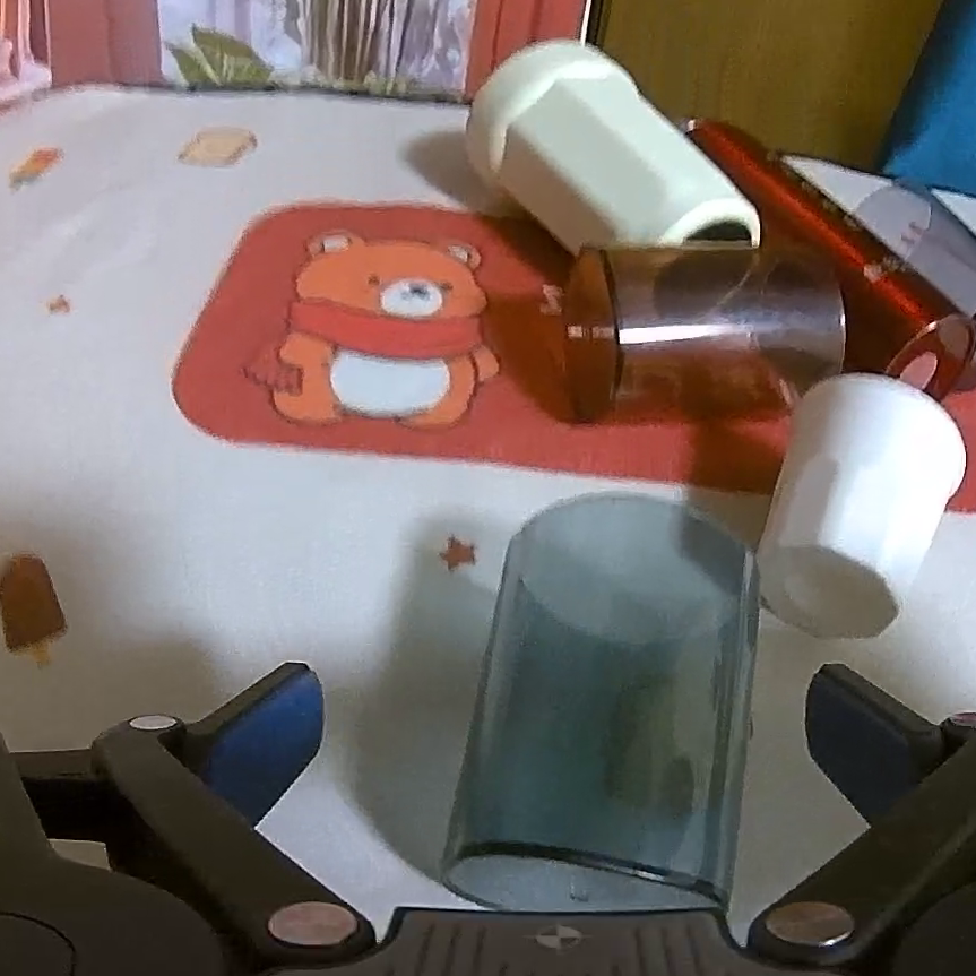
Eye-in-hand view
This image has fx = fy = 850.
**Question:** With x increasing to the right across the image, is the x-coordinate of the white cup @ 858,507 greater than that of the cream faceted cup @ 610,179?
a) yes b) no
**Answer:** a

**Question:** If someone pokes the left side of the white cup @ 858,507 from the camera's perspective, does it slide farther or closer with respect to the cream faceted cup @ 610,179?
a) closer b) farther
**Answer:** b

**Question:** If the camera's near clipping plane were pushed steadily outward, which of the cream faceted cup @ 610,179 or the translucent blue-grey cup @ 610,716 would get clipped first?
a) the translucent blue-grey cup b) the cream faceted cup
**Answer:** a

